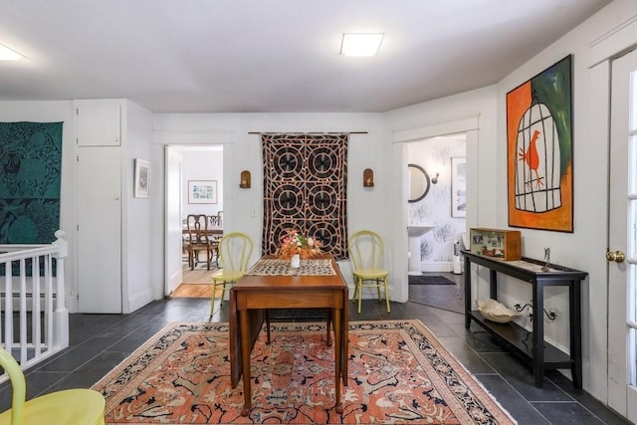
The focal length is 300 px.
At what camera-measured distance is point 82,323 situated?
3.08m

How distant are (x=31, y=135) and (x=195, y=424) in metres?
3.68

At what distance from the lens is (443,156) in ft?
17.5

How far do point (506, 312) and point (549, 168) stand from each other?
3.93 feet

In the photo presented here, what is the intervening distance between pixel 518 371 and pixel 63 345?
3.58 m

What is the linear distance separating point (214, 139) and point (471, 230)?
10.3 ft

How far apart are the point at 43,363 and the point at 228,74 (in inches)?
108

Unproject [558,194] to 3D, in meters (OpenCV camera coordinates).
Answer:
(1.71, -0.13, 2.16)

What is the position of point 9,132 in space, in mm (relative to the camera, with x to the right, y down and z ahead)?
(-3447, -888, 3375)

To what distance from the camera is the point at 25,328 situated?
2.26 m

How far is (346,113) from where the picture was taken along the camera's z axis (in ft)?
12.6

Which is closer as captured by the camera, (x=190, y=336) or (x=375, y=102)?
(x=190, y=336)

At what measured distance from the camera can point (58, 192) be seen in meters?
3.38

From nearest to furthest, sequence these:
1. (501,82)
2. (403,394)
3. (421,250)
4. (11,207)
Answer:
(403,394), (501,82), (11,207), (421,250)

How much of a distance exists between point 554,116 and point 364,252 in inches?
92.5

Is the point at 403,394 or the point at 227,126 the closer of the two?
the point at 403,394

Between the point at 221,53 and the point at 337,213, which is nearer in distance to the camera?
the point at 221,53

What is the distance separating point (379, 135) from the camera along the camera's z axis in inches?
151

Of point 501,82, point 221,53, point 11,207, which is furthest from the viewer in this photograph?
point 11,207

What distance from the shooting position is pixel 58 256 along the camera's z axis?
8.35 feet

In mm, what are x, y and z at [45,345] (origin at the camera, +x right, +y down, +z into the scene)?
(-2263, 1104, 2506)

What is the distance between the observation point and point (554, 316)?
2221mm

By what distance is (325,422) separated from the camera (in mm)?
1635
